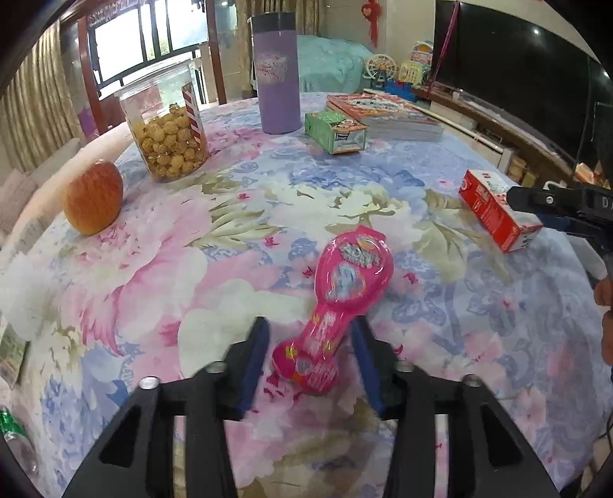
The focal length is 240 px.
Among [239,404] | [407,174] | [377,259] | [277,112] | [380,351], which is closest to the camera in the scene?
[239,404]

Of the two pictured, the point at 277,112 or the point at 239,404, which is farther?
the point at 277,112

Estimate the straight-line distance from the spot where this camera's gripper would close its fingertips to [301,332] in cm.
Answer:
1.8

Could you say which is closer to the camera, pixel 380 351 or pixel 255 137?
pixel 380 351

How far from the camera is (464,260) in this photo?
5.82 inches

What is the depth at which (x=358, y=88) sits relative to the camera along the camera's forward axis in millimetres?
1386

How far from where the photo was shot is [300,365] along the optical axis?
0.340 ft

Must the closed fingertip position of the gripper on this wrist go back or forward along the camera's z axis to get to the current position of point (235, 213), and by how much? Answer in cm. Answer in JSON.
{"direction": "forward", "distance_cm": 5.1}

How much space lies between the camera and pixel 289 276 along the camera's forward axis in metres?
0.144

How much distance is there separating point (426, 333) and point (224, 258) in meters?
0.136

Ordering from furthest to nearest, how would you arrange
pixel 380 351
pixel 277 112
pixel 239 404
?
pixel 277 112, pixel 380 351, pixel 239 404

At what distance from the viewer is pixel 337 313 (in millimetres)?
113

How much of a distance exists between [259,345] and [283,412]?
0.037 metres

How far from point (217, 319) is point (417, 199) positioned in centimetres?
18.5

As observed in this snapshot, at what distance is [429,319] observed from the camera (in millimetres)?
123

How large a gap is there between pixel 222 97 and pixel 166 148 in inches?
93.73

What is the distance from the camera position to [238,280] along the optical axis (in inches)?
5.62

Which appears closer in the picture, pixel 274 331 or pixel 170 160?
pixel 274 331

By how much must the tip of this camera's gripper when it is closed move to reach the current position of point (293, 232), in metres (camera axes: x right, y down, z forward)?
(-0.012, -0.056, 0.035)

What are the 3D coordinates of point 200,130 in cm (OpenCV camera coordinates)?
(-13.5, -16.4, 23.6)

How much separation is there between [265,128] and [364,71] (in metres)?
1.623

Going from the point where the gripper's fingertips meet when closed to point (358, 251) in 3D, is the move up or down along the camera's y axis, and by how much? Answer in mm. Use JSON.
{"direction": "up", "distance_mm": 41}

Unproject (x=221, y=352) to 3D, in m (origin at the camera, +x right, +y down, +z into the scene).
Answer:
(-0.049, 0.049, 0.116)

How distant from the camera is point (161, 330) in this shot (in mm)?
122

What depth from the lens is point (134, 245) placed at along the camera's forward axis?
167 millimetres

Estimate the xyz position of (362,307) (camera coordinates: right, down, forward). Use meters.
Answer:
(0.026, 0.023, 0.115)

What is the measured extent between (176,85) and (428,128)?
34.8 centimetres
